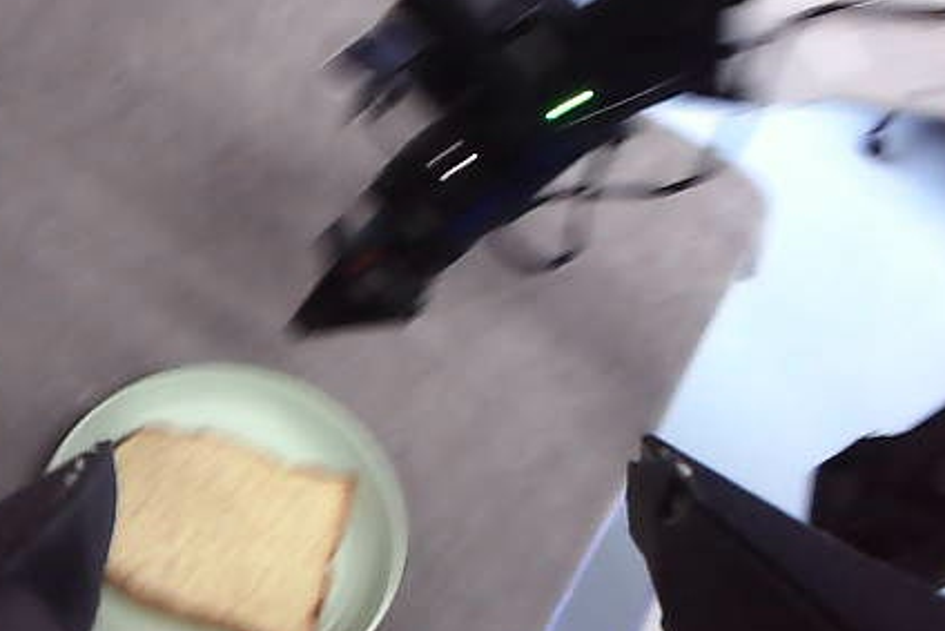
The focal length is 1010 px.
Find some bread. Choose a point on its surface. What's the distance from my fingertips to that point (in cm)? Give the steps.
Where the fingertips would meet: pixel (375, 473), depth ≈ 13.3 cm
Bread: pixel (228, 534), depth ≈ 54.9 cm
Forward = object depth − fingertip depth = 54.9 − 13.3 = 41.6 cm
Right of the fingertips ≈ -8.0 cm
Down from the fingertips ≈ 11.7 cm
Distance = √(forward² + right² + down²) = √(41.6² + (-8.0)² + 11.7²) = 43.9 cm
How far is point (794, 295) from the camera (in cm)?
212.6
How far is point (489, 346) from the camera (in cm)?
72.6
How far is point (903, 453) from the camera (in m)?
0.554
